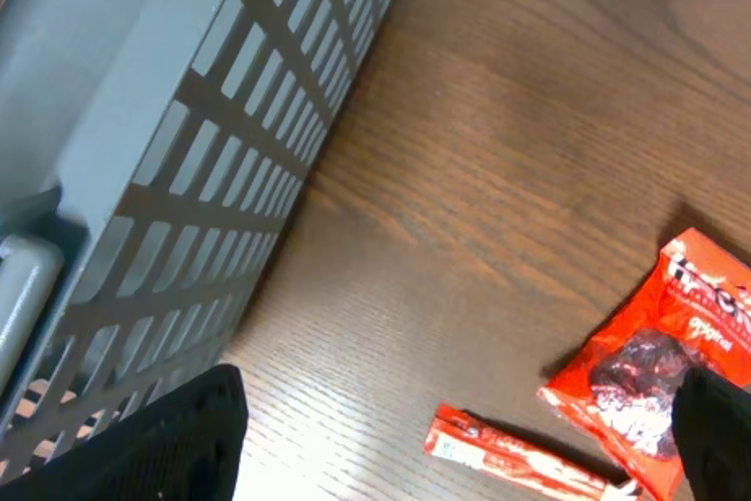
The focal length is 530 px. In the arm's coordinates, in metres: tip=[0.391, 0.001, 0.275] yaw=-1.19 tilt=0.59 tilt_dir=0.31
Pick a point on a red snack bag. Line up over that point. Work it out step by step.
Red snack bag: pixel (706, 314)
Going straight down, the gripper lands at: (434, 309)
Offset right in the picture ≈ 0.179 m
Offset up in the picture ≈ 0.000 m
Picture right, in the arm's axes = (cos(yaw), sin(yaw)) = (cos(-1.19), sin(-1.19)) = (0.372, -0.928)
Picture up, in the arm's axes = (-sin(yaw), cos(yaw)) = (0.928, 0.372)
Move = offset right × picture right + offset up × picture up = 0.179 × (0.372, -0.928) + 0.000 × (0.928, 0.372) = (0.067, -0.166) m
Goal = tip + move = (0.391, 0.001) + (0.067, -0.166) = (0.458, -0.165) m
Length of the move = √(0.067² + (-0.166)²) = 0.179 m
Lined up already (within 0.02 m)? 0.179 ≥ 0.02, so no
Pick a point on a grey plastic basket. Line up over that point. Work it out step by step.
Grey plastic basket: pixel (138, 113)
Going straight down, the gripper lands at: (434, 309)
Offset right in the picture ≈ -0.071 m
Offset up in the picture ≈ 0.057 m
Picture right, in the arm's axes = (cos(yaw), sin(yaw)) = (cos(-1.19), sin(-1.19)) = (0.372, -0.928)
Picture up, in the arm's axes = (-sin(yaw), cos(yaw)) = (0.928, 0.372)
Move = offset right × picture right + offset up × picture up = -0.071 × (0.372, -0.928) + 0.057 × (0.928, 0.372) = (0.026, 0.087) m
Goal = tip + move = (0.391, 0.001) + (0.026, 0.087) = (0.417, 0.088) m
Length of the move = √(0.026² + 0.087²) = 0.091 m
Lined up already (within 0.02 m)? 0.091 ≥ 0.02, so no
